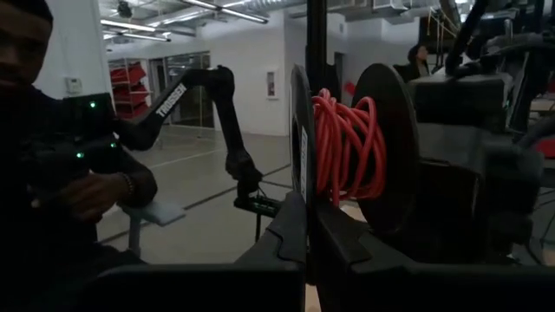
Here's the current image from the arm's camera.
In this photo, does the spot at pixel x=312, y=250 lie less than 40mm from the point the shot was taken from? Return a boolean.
false
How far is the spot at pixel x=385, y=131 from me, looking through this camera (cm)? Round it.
12cm
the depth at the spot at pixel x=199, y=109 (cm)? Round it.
527cm
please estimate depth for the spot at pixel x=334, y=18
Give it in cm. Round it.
492cm
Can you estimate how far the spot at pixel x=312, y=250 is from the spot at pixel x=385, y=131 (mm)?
64mm
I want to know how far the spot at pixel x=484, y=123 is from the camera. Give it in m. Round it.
0.18m
